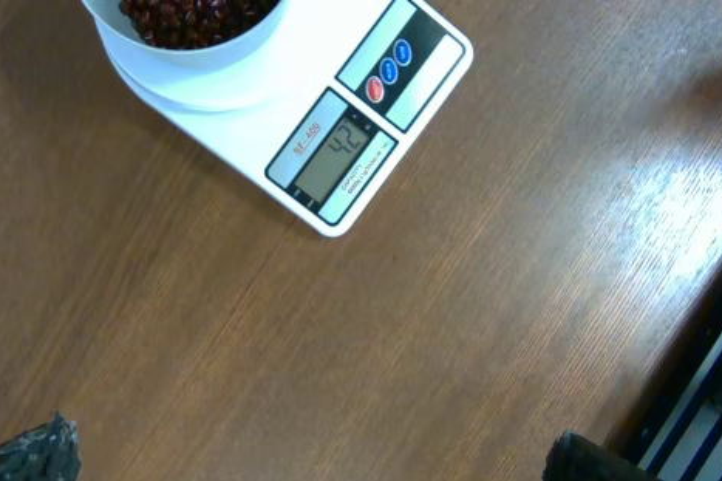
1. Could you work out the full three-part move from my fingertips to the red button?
1.3 inches right / 1.7 inches up / 10.3 inches forward.
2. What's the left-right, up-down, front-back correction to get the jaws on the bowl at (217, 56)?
2.1 inches left / 2.4 inches up / 8.2 inches forward.
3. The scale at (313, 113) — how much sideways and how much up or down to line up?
0.2 inches left / 1.1 inches up.
